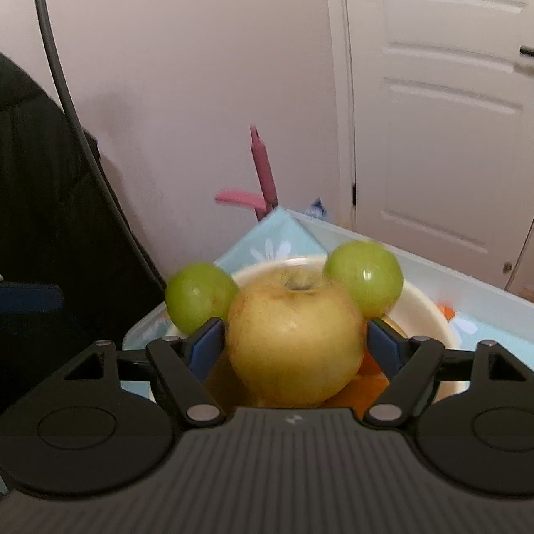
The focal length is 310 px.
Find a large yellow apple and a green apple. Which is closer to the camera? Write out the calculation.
Large yellow apple: pixel (294, 328), depth ≈ 10.9 cm
Green apple: pixel (202, 291), depth ≈ 18.7 cm
Compare the depths: 10.9 < 18.7
Answer: large yellow apple
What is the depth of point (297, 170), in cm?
108.4
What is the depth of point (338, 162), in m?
1.276
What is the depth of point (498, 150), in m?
0.824
